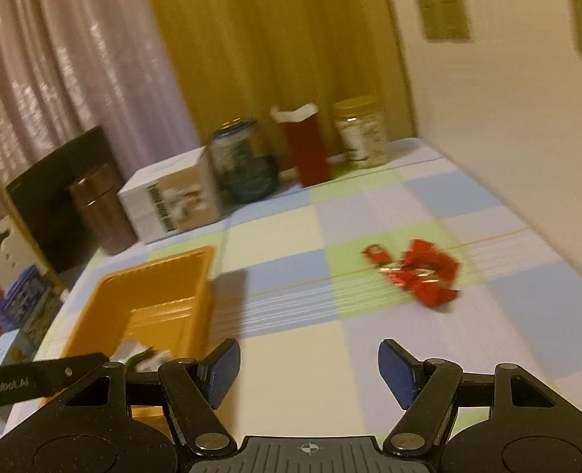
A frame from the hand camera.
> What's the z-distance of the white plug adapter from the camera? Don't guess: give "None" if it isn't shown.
None
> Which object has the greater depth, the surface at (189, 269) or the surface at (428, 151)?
the surface at (428, 151)
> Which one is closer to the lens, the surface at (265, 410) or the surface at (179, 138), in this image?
the surface at (265, 410)
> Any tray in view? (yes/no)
yes
